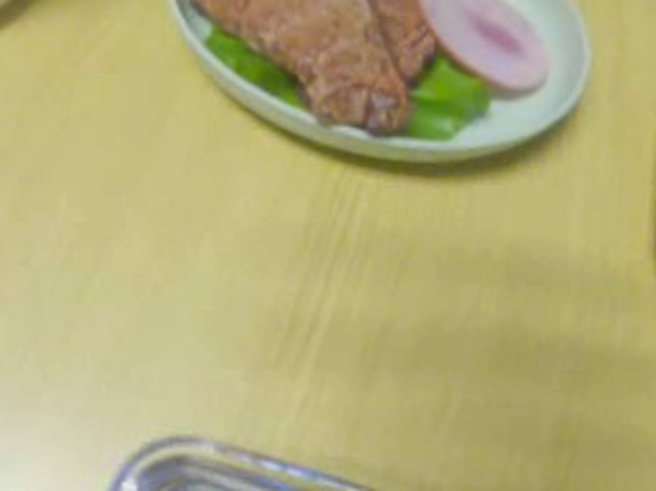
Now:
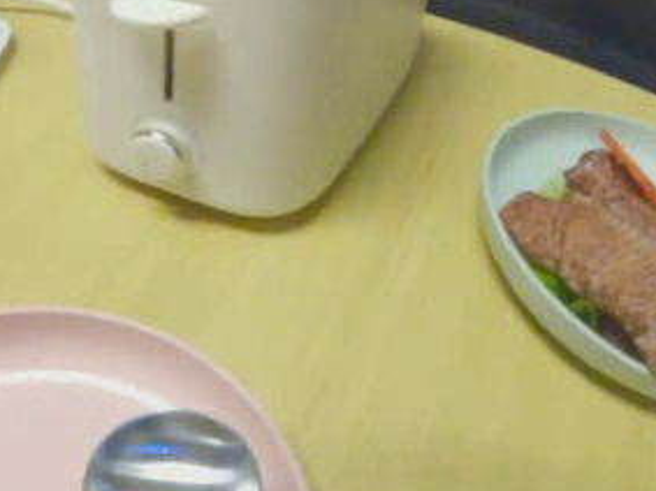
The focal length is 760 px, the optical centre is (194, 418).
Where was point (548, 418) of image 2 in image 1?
[225, 180]
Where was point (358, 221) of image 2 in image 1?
[55, 16]
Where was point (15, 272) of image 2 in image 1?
out of view
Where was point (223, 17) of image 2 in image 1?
out of view
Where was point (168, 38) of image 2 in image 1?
out of view
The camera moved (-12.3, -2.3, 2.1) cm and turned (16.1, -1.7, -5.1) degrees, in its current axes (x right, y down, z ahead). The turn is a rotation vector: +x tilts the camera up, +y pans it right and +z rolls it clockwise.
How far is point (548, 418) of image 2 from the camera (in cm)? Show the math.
Same point in image 1: (225, 180)
Lens distortion: too large to triangulate
Estimated depth ~ 30.0 cm
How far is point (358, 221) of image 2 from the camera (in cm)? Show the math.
Same point in image 1: (55, 16)
Lens distortion: too large to triangulate
Estimated depth ~ 35.3 cm
